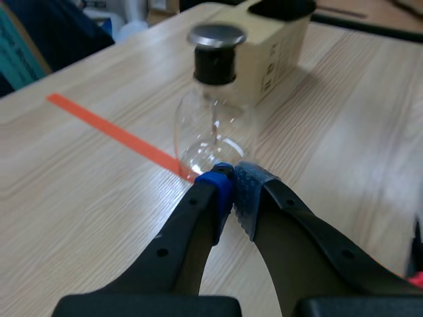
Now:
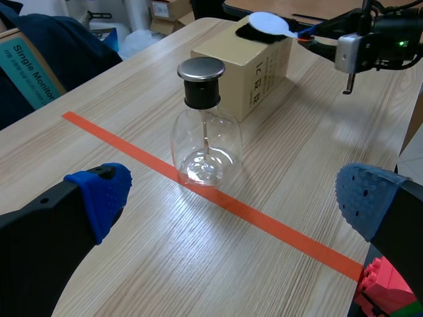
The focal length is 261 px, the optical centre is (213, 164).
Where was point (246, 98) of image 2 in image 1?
[258, 83]
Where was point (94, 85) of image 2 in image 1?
[84, 66]
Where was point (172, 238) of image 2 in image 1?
hidden
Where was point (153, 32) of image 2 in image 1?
[149, 23]
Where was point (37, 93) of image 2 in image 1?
[19, 72]
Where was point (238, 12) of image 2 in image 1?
out of view
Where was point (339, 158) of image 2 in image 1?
[362, 153]
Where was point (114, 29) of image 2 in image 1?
[109, 18]
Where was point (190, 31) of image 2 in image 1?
[191, 15]
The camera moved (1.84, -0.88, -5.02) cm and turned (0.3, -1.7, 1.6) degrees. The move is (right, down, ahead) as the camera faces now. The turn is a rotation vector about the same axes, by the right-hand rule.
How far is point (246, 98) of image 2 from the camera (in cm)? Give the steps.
In image 1: (258, 83)
Lens distortion: small
Without the rotation = (258, 83) rotated by (-0.3, 1.7, -1.6) degrees = (264, 83)
Shift in x = 264 - 246 = 18 px
Pixels from centre = 264 - 213 = 51 px
Depth = (focal length * move right - pixels from centre * move ahead) / shift = (261 * 1.84 - 51 * (-5.02)) / 18 = (480.24 - (-256.02)) / 18 = 736.26 / 18 = 40.9 cm
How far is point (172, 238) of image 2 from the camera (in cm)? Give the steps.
In image 1: hidden, so can't triangulate
Depth by eye: about 30.5 cm
